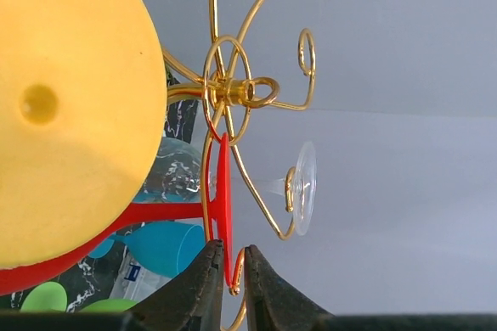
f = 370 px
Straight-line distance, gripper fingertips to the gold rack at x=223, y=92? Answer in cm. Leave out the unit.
8.9
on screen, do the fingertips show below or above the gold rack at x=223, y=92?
below
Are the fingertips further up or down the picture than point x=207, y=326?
up
